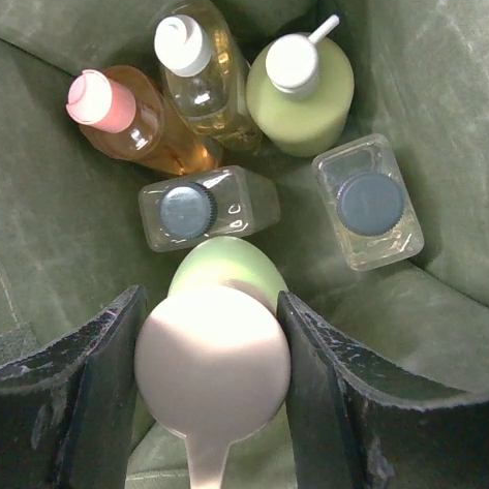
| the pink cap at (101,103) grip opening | 4 centimetres |
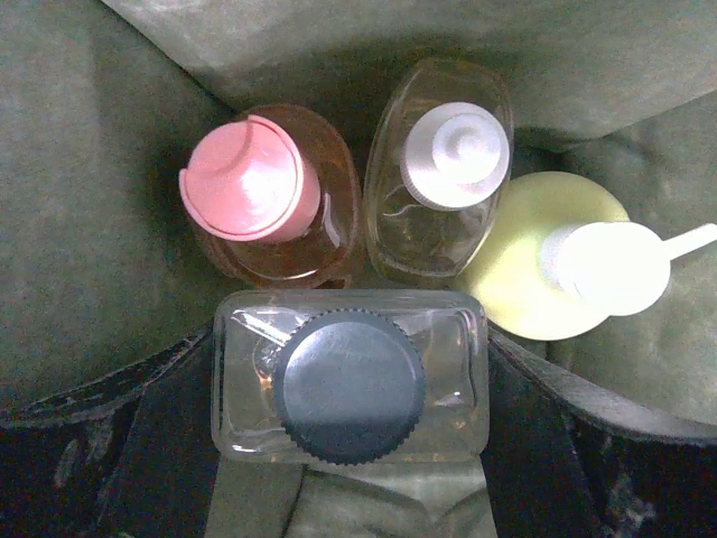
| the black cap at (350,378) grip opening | 3 centimetres |
